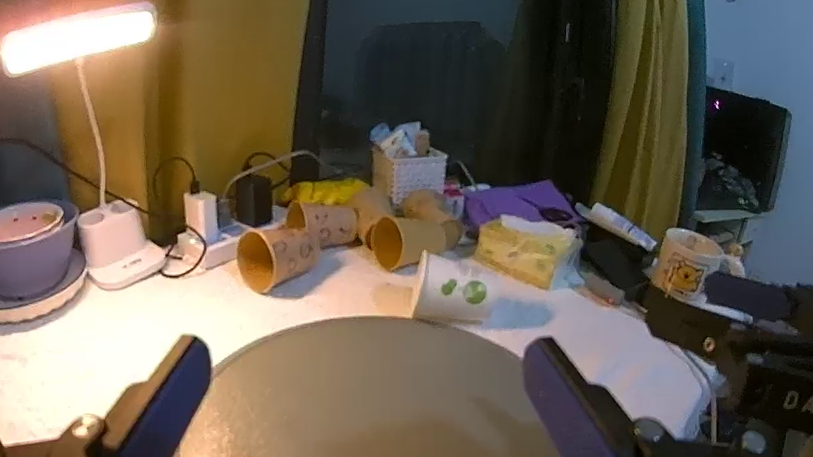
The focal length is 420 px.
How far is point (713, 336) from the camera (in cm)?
15.2
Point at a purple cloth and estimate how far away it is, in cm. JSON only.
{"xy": [534, 202], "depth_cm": 70.8}
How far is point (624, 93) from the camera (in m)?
1.009
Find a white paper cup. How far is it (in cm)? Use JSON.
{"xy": [451, 292], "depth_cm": 41.5}
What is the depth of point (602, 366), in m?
0.379
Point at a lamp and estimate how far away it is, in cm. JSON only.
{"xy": [118, 251], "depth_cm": 47.9}
